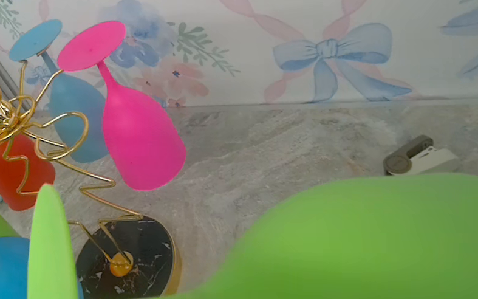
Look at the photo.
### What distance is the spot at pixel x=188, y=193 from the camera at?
64.1 cm

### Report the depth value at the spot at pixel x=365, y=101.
69.8 cm

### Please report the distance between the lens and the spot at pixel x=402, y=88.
68.0 cm

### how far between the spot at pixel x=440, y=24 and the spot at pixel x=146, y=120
38.0 cm

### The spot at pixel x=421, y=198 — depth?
17.1 cm

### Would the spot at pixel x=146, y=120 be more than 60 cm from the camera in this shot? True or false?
False

